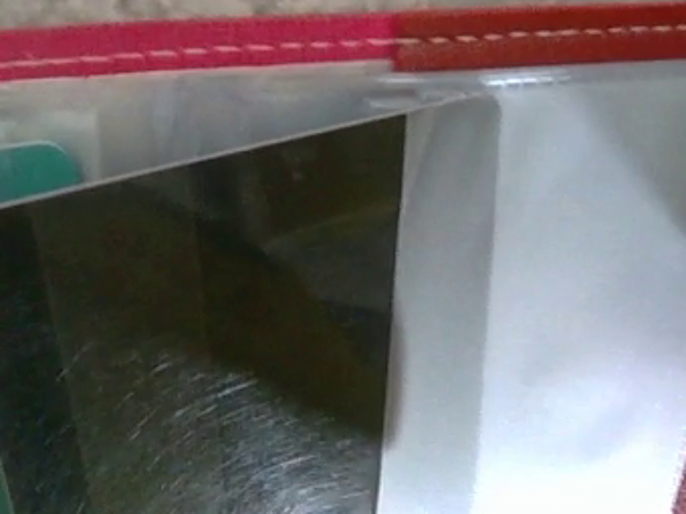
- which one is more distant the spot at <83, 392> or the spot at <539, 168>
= spot at <539, 168>
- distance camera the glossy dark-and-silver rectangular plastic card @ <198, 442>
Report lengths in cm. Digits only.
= 7.3
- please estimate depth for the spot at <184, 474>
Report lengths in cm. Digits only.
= 7.3
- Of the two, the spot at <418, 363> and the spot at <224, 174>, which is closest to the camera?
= spot at <224, 174>
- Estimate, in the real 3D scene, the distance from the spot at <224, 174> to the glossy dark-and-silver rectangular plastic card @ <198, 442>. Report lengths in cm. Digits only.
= 2.5
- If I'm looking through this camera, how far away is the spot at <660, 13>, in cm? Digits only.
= 9.3
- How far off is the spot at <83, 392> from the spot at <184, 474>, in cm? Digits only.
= 1.4
